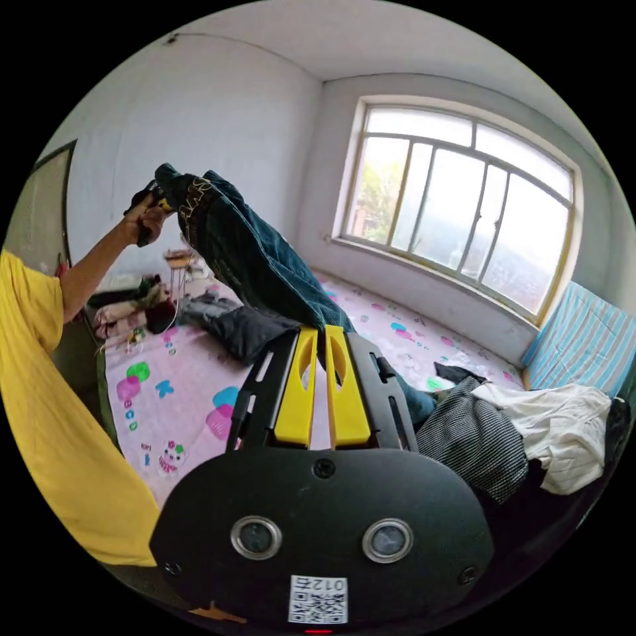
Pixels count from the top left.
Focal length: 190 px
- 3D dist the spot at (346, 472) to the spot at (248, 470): 2.8 cm
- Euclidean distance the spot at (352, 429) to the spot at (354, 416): 0.6 cm
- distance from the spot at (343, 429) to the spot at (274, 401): 2.9 cm
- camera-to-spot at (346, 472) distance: 4.3 cm
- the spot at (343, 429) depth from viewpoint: 6.1 cm
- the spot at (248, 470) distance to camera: 4.2 cm
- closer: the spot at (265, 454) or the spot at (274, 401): the spot at (265, 454)
